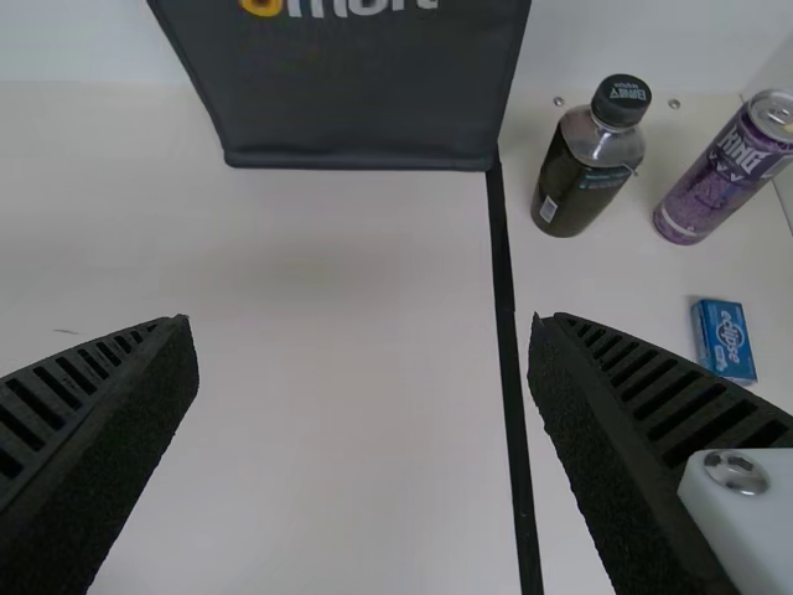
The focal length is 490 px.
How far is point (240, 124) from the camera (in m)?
0.498
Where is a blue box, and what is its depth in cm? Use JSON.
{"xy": [720, 321], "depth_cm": 44.6}
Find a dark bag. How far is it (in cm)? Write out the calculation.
Location: (306, 83)
Opposite edges: (195, 84), (509, 84)
Size in pixels = 509 - 195 = 314 px
Actual size ~ 29.2 cm
Depth = focal length * actual size / size in pixels = 490 * 29.2 / 314 = 45.6 cm
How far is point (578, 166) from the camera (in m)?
0.404
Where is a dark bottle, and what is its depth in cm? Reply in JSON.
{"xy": [596, 151], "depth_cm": 39.2}
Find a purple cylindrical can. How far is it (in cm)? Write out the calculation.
Location: (750, 151)
Opposite edges: (710, 146), (755, 191)
Size in pixels = sqrt((755 - 710)**2 + (191 - 146)**2) = 64 px
Actual size ~ 5.3 cm
Depth = focal length * actual size / size in pixels = 490 * 5.3 / 64 = 40.6 cm
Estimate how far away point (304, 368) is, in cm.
44.9
